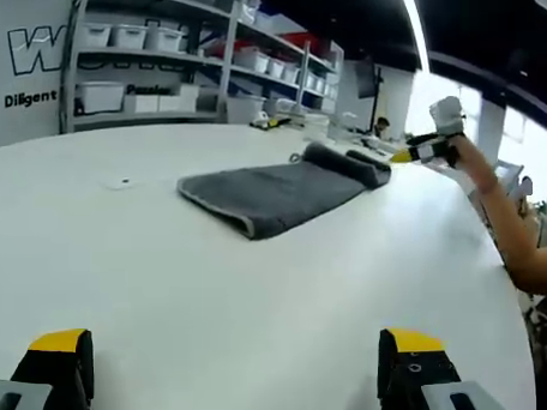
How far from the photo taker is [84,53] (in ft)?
4.106

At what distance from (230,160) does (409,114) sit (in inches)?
240.48

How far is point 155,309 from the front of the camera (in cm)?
14.4

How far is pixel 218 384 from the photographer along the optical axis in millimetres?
107

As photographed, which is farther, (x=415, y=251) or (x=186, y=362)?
(x=415, y=251)

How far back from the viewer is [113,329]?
0.118 meters

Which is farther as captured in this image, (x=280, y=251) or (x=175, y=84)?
(x=175, y=84)

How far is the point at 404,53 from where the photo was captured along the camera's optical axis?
4.177 metres

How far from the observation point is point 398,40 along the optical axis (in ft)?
12.077

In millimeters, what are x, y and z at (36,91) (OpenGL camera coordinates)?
(-2010, 1085, -1330)

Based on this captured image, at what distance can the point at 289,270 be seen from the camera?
0.219 meters

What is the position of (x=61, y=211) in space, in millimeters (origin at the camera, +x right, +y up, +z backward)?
(-240, -3, -217)

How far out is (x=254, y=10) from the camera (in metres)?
2.360

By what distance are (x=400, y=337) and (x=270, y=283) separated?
12.0 cm

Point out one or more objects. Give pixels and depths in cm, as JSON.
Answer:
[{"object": "white table", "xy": [181, 295], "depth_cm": 16.2}, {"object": "dark grey towel", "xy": [271, 192], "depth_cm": 37.1}]

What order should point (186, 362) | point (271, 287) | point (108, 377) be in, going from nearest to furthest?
point (108, 377)
point (186, 362)
point (271, 287)

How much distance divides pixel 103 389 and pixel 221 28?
3456mm

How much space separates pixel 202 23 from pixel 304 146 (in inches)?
102.14
